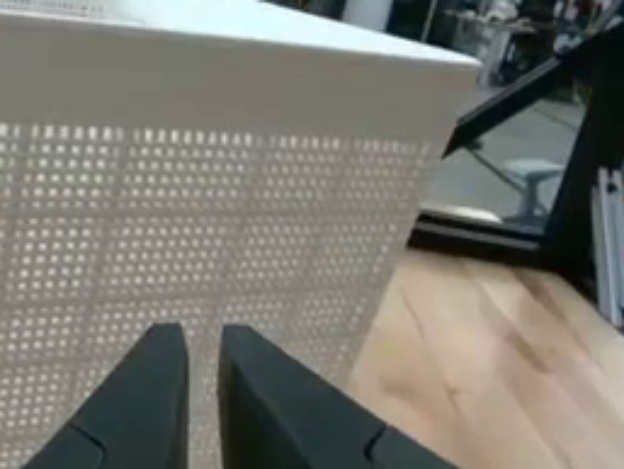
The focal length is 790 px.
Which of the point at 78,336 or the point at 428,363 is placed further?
the point at 428,363

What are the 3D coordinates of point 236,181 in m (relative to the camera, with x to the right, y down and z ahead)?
(-0.019, -0.013, 0.196)

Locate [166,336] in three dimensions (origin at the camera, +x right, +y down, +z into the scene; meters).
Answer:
(-0.019, 0.013, 0.098)

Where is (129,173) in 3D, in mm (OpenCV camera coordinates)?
(-42, -14, 175)

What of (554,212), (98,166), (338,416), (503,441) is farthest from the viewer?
(554,212)

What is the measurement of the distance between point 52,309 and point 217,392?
9.1 centimetres

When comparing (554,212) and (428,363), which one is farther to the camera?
(554,212)

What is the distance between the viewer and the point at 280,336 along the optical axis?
0.760ft

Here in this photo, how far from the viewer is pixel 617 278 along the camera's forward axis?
0.70 m

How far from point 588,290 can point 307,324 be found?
0.56 meters

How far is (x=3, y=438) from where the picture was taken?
0.18 metres

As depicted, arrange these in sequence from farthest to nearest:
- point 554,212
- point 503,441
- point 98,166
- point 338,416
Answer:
point 554,212
point 503,441
point 98,166
point 338,416

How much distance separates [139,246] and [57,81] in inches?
1.89

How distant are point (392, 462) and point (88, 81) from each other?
11.5 centimetres

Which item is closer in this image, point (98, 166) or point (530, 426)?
point (98, 166)

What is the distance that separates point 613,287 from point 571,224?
8.2 centimetres

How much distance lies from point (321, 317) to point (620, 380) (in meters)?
0.41

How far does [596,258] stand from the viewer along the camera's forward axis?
0.72 meters

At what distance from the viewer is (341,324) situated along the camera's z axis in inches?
9.68

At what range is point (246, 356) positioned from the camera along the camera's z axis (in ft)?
0.31

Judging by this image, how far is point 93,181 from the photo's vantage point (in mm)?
170

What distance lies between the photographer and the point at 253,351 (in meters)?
0.10

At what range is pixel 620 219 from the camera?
0.73m
